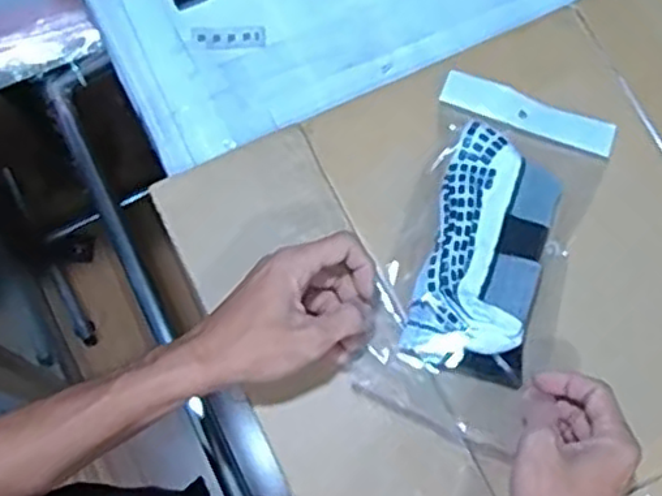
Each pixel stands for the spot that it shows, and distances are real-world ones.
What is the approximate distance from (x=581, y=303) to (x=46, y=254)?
4.074 feet

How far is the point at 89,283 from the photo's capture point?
1506mm

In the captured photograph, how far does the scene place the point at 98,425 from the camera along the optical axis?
1.609 ft

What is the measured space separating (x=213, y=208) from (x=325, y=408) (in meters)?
0.17

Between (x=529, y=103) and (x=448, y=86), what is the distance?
0.07 meters

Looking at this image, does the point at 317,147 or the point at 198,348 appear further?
the point at 317,147

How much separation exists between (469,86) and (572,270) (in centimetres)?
16.7

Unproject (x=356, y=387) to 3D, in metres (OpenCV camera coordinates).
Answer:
(0.018, 0.100, 0.575)

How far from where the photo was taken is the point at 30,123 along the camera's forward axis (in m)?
1.59

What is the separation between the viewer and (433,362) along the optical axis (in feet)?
1.85

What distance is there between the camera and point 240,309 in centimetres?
52.7

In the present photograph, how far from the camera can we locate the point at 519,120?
641mm

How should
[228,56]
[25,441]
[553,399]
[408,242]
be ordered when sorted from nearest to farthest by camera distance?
1. [25,441]
2. [553,399]
3. [408,242]
4. [228,56]

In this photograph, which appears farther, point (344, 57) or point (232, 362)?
point (344, 57)

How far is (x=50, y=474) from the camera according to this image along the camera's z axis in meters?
0.48

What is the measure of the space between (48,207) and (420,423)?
128.3cm

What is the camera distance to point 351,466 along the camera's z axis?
0.57m

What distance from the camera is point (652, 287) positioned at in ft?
2.01

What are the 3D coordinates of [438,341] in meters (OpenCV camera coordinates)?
(0.075, 0.066, 0.563)

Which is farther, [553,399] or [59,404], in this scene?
[553,399]

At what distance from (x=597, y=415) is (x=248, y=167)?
31.1 cm

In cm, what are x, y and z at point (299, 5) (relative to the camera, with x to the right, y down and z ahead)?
(-2.7, -20.3, 68.6)

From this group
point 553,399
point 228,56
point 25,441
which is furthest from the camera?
point 228,56
